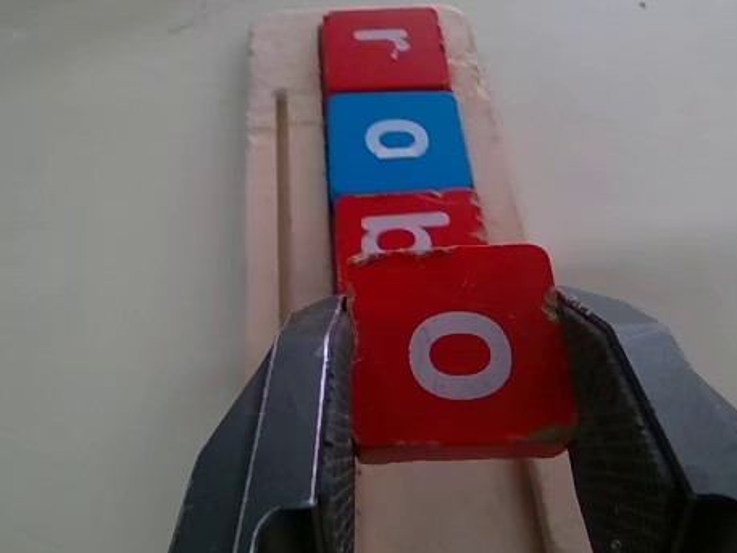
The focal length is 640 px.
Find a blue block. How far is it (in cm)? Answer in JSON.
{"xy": [394, 142], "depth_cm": 14.8}
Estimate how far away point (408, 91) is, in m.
0.158
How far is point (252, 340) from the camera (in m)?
0.127
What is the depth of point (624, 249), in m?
0.138
